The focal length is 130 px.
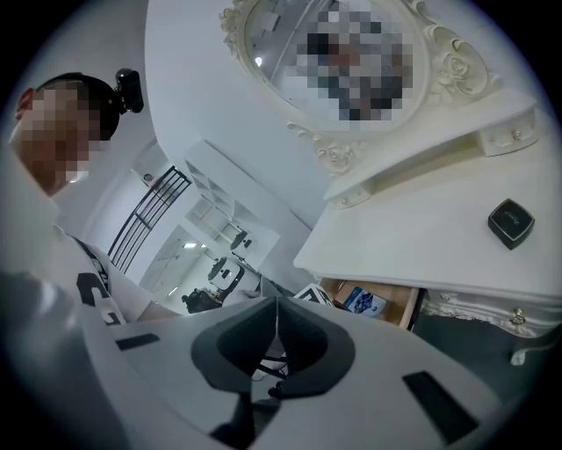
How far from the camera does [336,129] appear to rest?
1.250 feet

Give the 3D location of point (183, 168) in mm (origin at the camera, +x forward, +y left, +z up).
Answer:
(2261, 1948, 1306)

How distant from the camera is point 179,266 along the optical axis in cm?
379.2

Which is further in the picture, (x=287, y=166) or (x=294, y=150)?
(x=287, y=166)

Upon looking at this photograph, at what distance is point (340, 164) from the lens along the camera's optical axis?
494 mm

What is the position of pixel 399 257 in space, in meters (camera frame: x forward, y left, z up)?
(0.212, -0.249, -0.053)

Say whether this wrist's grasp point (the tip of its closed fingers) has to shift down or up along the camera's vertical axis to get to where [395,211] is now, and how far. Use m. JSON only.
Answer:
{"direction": "up", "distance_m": 0.107}

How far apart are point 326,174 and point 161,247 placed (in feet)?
11.816

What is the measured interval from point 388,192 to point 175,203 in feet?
12.137

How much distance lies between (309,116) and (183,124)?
134.7 centimetres

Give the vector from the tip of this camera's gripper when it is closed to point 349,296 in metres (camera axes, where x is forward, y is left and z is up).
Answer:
(0.283, -0.250, -0.168)

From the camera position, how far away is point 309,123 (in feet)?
1.367

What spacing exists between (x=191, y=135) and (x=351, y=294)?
1.769 m

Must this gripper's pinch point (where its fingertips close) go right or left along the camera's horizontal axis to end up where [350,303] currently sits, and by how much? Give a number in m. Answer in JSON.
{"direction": "right", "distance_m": 0.245}

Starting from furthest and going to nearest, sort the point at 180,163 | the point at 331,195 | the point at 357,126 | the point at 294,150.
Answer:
the point at 180,163
the point at 294,150
the point at 331,195
the point at 357,126

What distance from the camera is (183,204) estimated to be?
107.30 inches

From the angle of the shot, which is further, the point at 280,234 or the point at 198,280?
the point at 198,280

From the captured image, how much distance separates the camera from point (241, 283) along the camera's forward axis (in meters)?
2.261

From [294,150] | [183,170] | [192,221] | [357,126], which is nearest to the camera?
[357,126]

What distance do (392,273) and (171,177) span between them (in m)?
4.208

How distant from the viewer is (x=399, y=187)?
1.039 ft

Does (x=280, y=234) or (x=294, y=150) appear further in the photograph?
(x=280, y=234)

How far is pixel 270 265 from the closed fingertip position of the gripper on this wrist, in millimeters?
1044

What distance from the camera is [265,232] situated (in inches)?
67.20

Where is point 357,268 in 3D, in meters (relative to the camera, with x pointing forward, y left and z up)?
(0.292, -0.197, -0.092)

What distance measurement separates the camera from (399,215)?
0.270 meters

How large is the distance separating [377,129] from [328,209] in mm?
428
